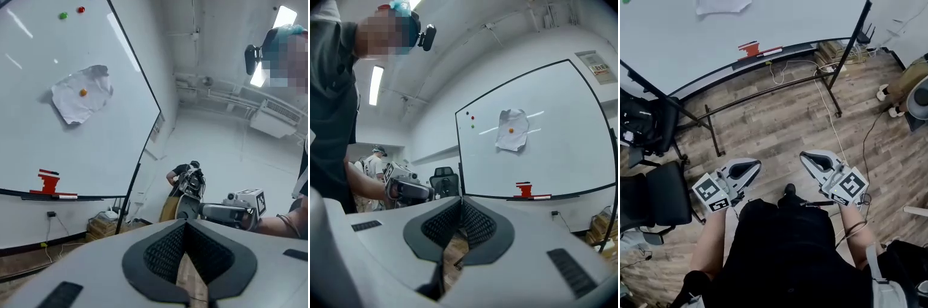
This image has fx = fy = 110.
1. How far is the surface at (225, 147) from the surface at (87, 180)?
Roughly 2.50 m in a straight line.
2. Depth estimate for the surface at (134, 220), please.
Approximately 2.13 m.
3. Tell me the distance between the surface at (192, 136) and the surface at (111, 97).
~2.20 m
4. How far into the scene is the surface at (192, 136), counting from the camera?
About 2.48 m from the camera.
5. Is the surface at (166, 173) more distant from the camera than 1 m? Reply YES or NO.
YES.
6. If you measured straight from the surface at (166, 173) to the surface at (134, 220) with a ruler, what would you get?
It's about 1.23 m.
